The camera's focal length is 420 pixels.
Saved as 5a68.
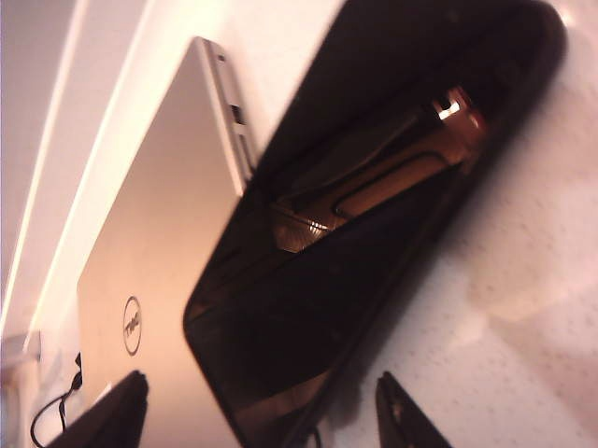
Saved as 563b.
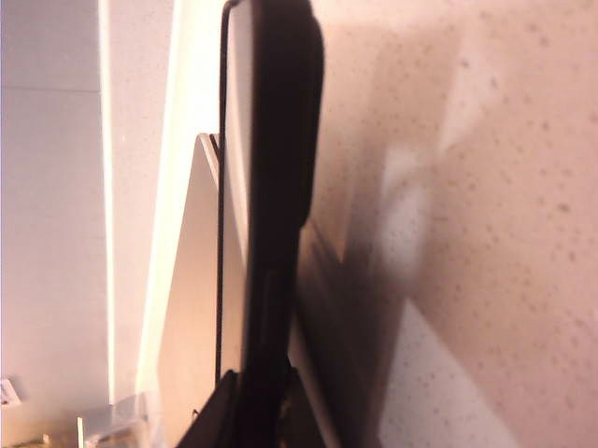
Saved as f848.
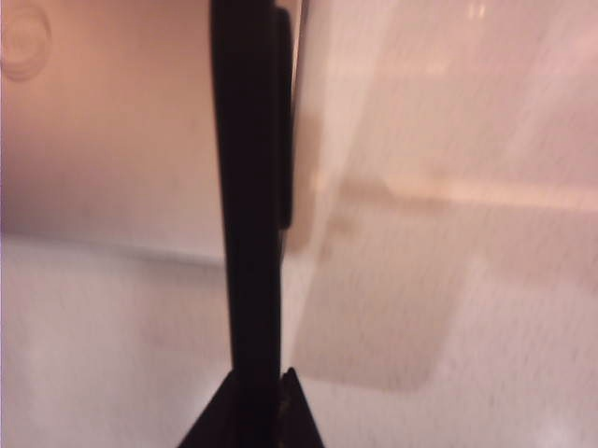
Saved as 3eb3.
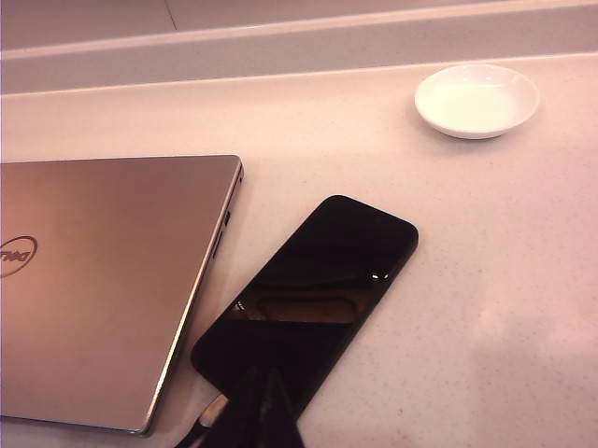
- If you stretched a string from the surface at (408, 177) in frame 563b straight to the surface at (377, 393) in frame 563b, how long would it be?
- ~5.8 centimetres
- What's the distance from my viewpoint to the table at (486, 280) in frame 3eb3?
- ~27.9 centimetres
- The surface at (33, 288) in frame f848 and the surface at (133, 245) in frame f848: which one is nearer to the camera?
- The surface at (133, 245) in frame f848
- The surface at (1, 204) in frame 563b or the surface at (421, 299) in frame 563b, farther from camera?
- The surface at (1, 204) in frame 563b
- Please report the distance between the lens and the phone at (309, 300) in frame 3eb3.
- ~27.8 centimetres
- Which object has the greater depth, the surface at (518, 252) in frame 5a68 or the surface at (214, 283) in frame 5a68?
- The surface at (214, 283) in frame 5a68
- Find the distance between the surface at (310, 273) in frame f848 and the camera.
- ~21.1 centimetres
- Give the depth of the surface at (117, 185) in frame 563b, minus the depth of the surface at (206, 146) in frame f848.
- 25.7 centimetres
